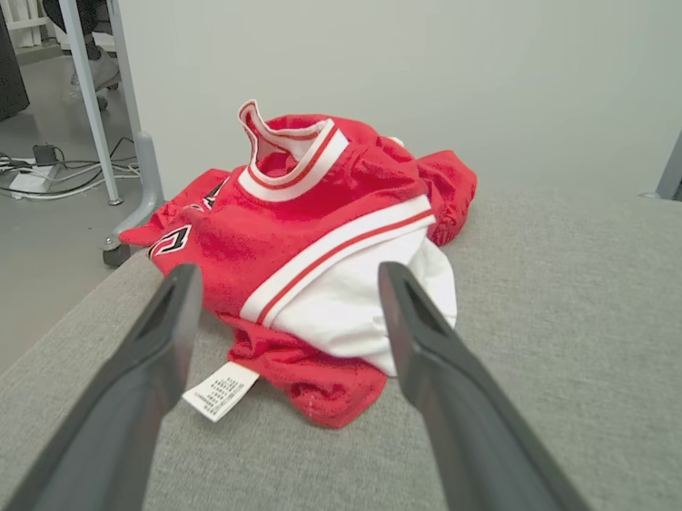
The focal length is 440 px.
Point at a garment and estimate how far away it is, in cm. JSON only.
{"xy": [289, 225], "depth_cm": 25.2}
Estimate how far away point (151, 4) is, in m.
0.837
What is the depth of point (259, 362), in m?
0.214
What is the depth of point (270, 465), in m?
0.191
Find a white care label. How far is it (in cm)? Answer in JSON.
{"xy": [221, 390], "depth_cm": 20.7}
